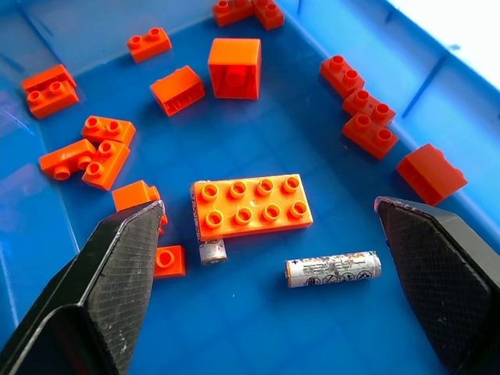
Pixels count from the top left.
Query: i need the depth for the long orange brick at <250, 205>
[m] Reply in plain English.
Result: Along the camera's viewing axis, the long orange brick at <250, 205> is 0.17 meters out.
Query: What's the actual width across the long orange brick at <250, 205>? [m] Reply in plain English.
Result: The real-world width of the long orange brick at <250, 205> is close to 0.03 meters.
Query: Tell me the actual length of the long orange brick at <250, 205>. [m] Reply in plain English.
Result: Lengthwise, the long orange brick at <250, 205> comes in at around 0.06 meters.
